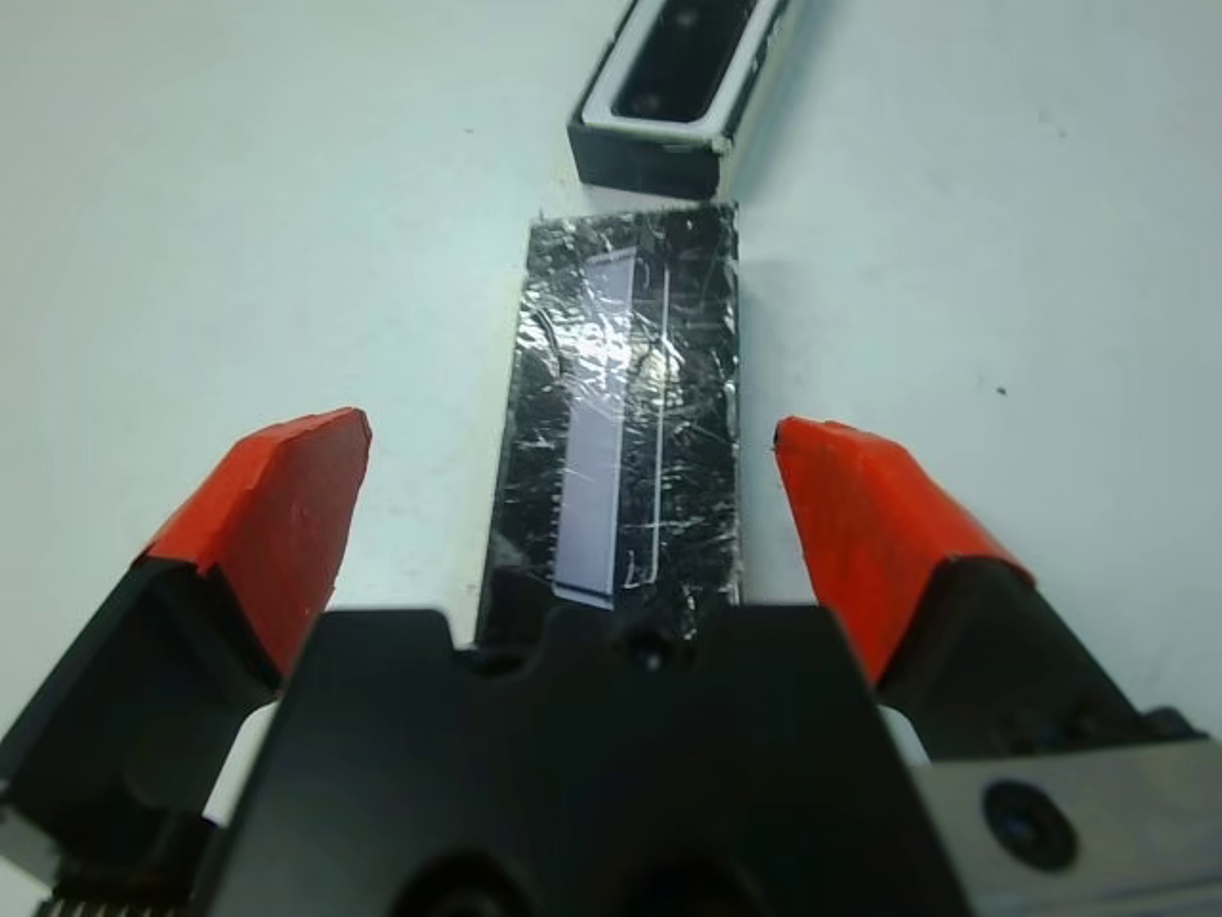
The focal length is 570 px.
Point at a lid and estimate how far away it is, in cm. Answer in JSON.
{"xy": [631, 384], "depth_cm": 13.0}
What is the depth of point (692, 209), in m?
0.142
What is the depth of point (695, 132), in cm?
15.3
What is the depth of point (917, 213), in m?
0.159
